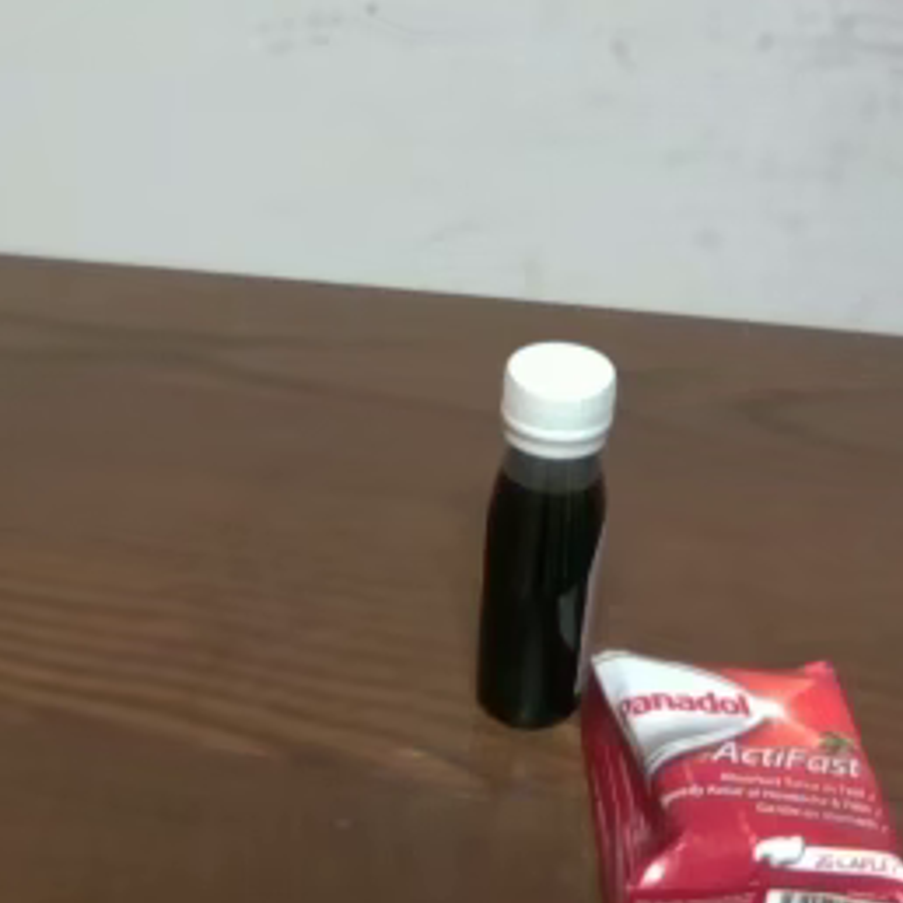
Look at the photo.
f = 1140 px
Operator: Jaw opening for the white cap?
A) 0.01 m
B) 0.03 m
Robot: B) 0.03 m
Operator: How far from the camera would you say the white cap is?
A) 1.37 m
B) 2.94 m
C) 0.64 m
D) 0.30 m
Robot: D) 0.30 m
